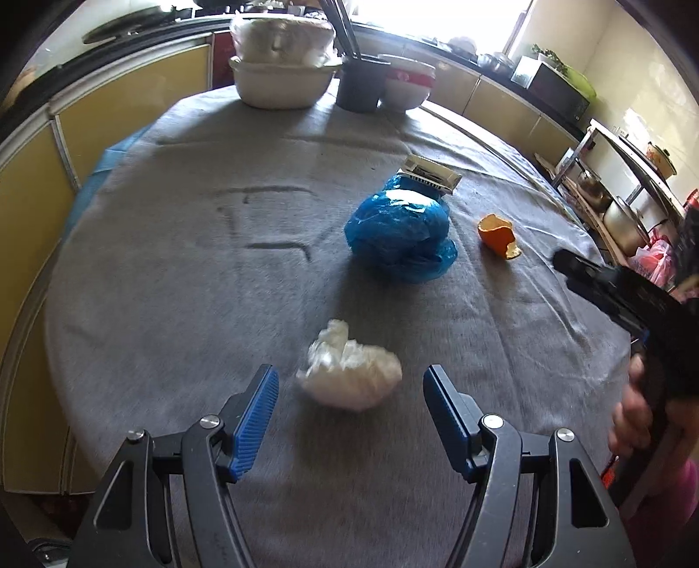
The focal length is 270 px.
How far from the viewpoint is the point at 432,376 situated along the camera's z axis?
108mm

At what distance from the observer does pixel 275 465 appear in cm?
12.2

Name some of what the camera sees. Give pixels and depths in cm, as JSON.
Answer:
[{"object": "desk", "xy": [153, 279], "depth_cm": 15.6}, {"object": "crumpled white tissue", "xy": [349, 375], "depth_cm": 12.0}, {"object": "blue plastic bag", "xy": [400, 233], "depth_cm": 15.0}, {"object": "small carton", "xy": [430, 173], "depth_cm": 18.4}]

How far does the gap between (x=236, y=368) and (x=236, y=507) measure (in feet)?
0.270

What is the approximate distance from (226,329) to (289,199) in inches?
5.17

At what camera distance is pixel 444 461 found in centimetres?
14.1

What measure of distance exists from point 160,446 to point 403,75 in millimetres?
538

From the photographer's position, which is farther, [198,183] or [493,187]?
[493,187]

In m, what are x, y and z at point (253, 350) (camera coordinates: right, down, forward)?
(-0.057, 0.030, 0.152)

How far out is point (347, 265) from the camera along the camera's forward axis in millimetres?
200

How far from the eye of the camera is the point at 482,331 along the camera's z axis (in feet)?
0.650

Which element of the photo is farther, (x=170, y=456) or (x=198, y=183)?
(x=198, y=183)

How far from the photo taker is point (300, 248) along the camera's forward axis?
0.198m

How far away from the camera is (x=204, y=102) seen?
0.317m

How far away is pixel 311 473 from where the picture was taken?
123 millimetres

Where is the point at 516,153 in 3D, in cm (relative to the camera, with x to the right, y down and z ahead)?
(42.6, -37.3, 51.0)

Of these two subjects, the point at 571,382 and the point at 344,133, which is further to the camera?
the point at 344,133

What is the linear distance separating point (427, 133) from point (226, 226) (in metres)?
0.388
